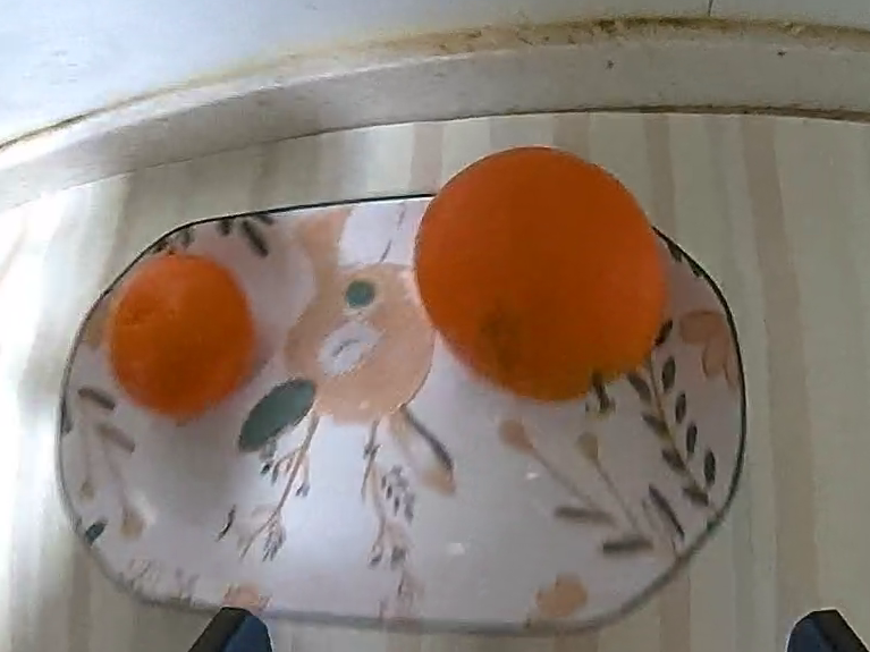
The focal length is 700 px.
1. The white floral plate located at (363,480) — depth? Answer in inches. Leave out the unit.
10.3
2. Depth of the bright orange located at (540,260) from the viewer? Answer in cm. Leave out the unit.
19.6
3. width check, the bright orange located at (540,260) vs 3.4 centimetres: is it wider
yes
